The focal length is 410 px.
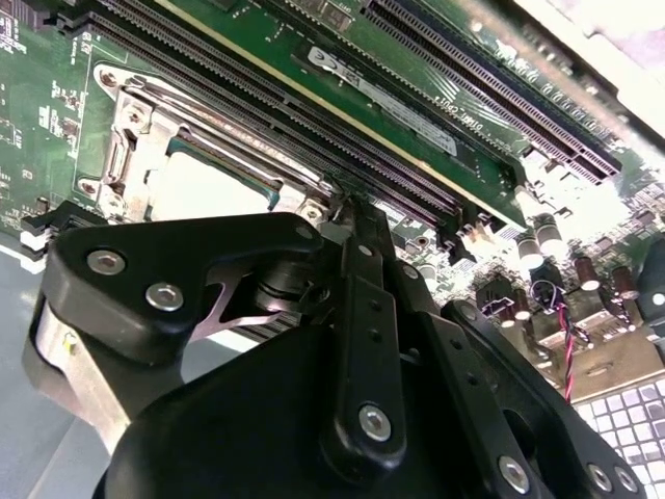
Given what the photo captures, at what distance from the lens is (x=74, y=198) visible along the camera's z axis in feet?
0.589

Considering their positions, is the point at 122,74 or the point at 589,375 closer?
the point at 122,74

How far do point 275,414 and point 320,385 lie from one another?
1.2cm

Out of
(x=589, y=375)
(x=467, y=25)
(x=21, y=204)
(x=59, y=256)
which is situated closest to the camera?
(x=59, y=256)

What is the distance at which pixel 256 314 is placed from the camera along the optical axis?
111 mm

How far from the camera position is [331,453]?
0.062 meters

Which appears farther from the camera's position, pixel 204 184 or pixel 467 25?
pixel 204 184

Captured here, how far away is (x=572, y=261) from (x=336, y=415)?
138 millimetres

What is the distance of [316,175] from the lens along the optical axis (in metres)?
0.149

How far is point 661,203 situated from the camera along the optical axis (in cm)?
13.8

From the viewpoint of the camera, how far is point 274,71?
9.2cm

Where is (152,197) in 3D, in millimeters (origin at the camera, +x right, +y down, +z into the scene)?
(-71, -20, 163)

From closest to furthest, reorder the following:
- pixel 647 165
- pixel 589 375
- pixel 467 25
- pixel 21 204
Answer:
pixel 467 25 → pixel 647 165 → pixel 589 375 → pixel 21 204

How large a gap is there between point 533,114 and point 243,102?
0.086 m

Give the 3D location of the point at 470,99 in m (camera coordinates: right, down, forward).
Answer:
(0.042, -0.044, 0.123)

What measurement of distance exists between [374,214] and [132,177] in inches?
3.66

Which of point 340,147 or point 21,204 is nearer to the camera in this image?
point 340,147

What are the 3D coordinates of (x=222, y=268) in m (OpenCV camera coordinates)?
(-0.024, 0.005, 0.093)

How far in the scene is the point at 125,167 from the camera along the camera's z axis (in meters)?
0.155

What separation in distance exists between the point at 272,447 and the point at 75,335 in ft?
0.134

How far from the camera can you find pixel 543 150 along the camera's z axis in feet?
0.430

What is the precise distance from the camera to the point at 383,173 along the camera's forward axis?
143 millimetres

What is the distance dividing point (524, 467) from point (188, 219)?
84mm
